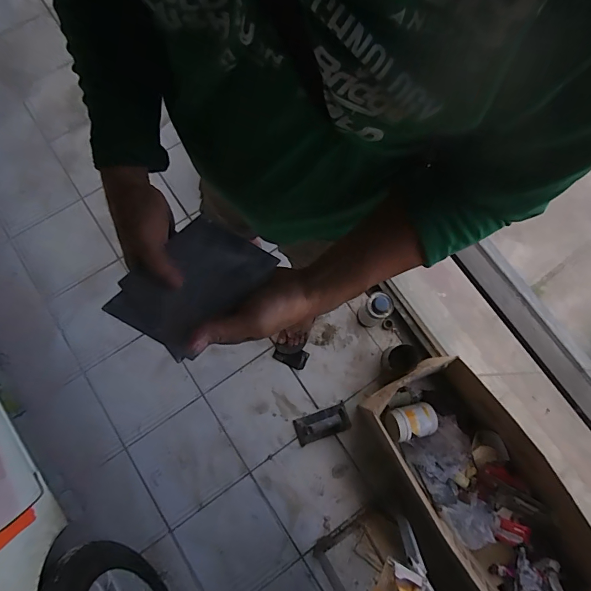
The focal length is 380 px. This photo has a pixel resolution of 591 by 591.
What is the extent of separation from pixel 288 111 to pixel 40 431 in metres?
1.49

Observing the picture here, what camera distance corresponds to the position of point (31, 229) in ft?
4.79

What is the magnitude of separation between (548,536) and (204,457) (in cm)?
108.2

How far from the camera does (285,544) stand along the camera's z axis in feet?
4.07

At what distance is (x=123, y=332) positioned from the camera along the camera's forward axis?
4.532 ft

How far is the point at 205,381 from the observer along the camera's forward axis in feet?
4.39

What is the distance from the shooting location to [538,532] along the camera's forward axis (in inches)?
44.77

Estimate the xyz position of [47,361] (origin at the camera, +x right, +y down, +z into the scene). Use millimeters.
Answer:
(-890, 236, 1393)

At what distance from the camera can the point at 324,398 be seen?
132.7 cm

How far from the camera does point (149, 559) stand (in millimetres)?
1232

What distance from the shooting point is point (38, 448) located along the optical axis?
4.319ft

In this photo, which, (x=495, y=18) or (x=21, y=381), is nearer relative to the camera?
(x=495, y=18)

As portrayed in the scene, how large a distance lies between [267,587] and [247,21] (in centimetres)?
147.0

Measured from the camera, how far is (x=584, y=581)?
105.7cm

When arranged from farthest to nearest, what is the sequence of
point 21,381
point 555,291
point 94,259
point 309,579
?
1. point 555,291
2. point 94,259
3. point 21,381
4. point 309,579

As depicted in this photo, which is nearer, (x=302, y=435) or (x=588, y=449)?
(x=302, y=435)

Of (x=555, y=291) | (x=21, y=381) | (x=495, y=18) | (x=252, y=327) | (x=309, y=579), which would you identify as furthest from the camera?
(x=555, y=291)

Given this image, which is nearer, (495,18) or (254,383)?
(495,18)

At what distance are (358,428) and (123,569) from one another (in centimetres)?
78.9

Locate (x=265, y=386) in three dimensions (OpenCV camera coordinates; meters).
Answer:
(-0.100, 0.313, 1.327)

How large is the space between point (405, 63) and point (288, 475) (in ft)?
4.21

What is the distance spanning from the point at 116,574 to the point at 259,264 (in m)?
1.12

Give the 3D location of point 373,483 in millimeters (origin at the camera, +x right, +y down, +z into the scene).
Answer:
(255, 609, 1248)
